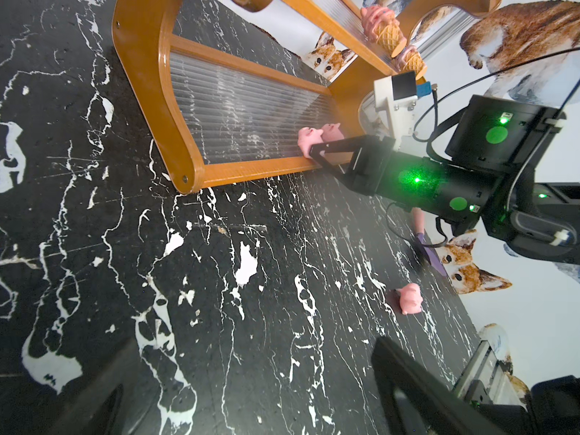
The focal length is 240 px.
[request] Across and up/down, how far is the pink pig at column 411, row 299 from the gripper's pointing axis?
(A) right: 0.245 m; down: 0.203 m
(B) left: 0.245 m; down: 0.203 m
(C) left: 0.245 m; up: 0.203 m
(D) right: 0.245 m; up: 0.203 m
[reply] A
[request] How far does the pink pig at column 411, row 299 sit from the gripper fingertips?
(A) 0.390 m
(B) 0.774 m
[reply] A
